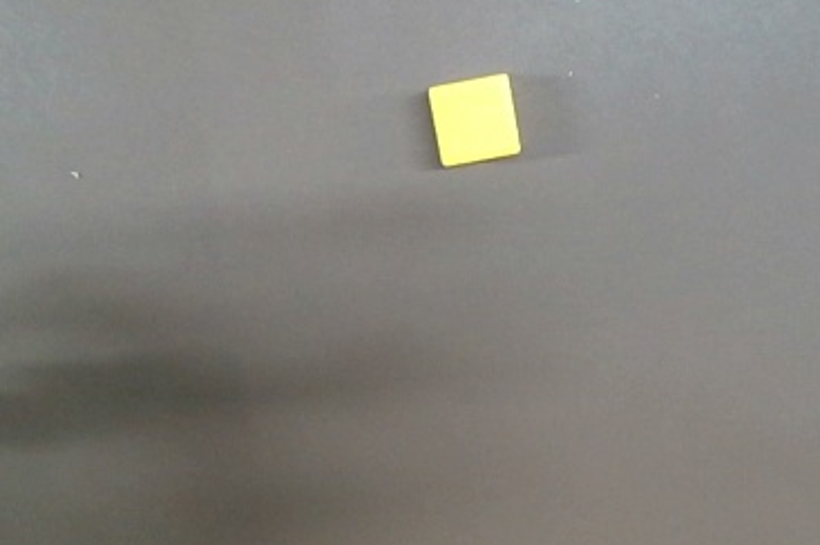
### Jaw opening for the block located at column 477, row 130?
2.0 in

